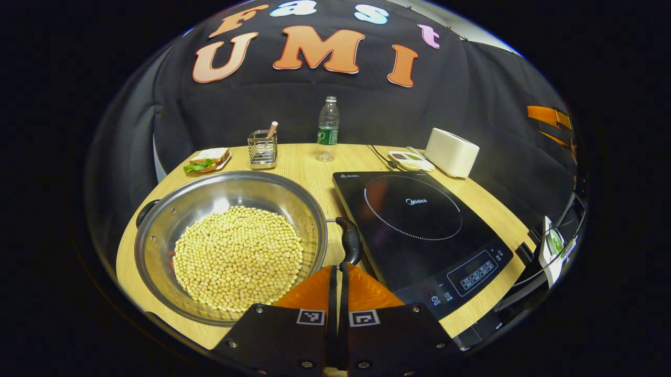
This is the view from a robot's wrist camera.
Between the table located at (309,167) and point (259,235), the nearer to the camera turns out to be point (259,235).
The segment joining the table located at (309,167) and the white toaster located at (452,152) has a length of 50.1 centimeters.
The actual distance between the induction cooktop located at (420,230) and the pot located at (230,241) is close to 28.8 centimeters.
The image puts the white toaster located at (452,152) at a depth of 47.9 centimeters.
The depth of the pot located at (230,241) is 20.8 centimeters.
